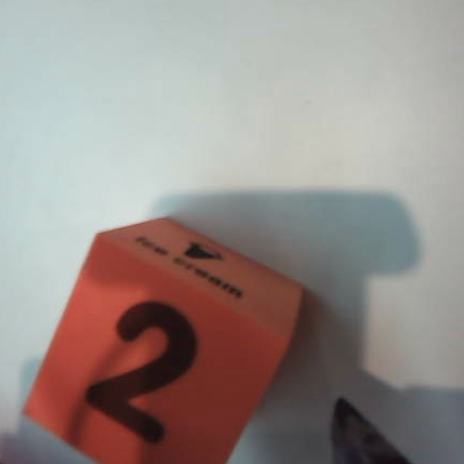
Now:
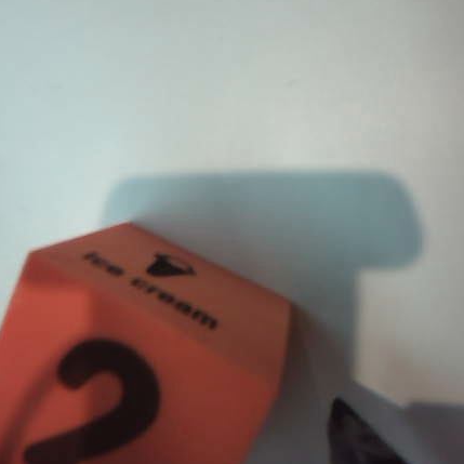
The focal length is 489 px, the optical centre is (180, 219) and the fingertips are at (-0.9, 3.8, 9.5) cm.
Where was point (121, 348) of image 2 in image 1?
[166, 308]
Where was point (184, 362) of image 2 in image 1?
[216, 320]
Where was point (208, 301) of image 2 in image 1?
[234, 278]
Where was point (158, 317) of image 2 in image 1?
[195, 287]
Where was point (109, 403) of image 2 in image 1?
[157, 351]
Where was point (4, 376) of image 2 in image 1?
[77, 329]
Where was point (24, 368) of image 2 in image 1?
[92, 322]
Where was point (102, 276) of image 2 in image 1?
[151, 254]
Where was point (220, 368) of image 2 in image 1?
[245, 325]
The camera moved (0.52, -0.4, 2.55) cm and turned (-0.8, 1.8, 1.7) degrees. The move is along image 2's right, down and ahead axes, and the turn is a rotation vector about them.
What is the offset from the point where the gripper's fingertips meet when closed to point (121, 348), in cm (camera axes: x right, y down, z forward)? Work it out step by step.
In image 1: (166, 308)
Lens distortion: small
With the camera's turn undone = (166, 308) rotated by (0.8, -1.8, -1.7) degrees = (153, 302)
Disparity in y = 302 − 348 = -46 px
Pixels from centre = 302 − 219 = 83 px
Depth = (focal length × move down − pixels from centre × move ahead) / disparity = (489 × (-0.4) − 83 × 2.55) / (-46) = (-195.6 − 211.65) / (-46) = -407.25 / (-46) = 8.9 cm
Right of the camera = (x − centre x) × depth / focal length = (121 − 180) × 8.9 / 489 = -1.1 cm
Down from the camera = (y − centre y) × depth / focal length = (348 − 219) × 8.9 / 489 = 2.3 cm
Offset = (right, down, depth) − fingertips = (-1.1, 2.3, 8.9) − (-0.9, 3.8, 9.5) = (-0.2, -1.5, -0.6) cm
Between the fingers? maybe
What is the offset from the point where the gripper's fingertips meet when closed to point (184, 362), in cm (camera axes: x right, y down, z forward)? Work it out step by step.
In image 1: (216, 320)
Lens distortion: small
With the camera's turn undone = (216, 320) rotated by (0.8, -1.8, -1.7) degrees = (203, 312)
Disparity in y = 312 − 362 = -50 px
Pixels from centre = 312 − 219 = 93 px
Depth = (focal length × move down − pixels from centre × move ahead) / disparity = (489 × (-0.4) − 93 × 2.55) / (-50) = (-195.6 − 237.15) / (-50) = -432.75 / (-50) = 8.7 cm
Right of the camera = (x − centre x) × depth / focal length = (184 − 180) × 8.7 / 489 = 0.1 cm
Down from the camera = (y − centre y) × depth / focal length = (362 − 219) × 8.7 / 489 = 2.5 cm
Offset = (right, down, depth) − fingertips = (0.1, 2.5, 8.7) − (-0.9, 3.8, 9.5) = (1.0, -1.3, -0.8) cm
Between the fingers? maybe
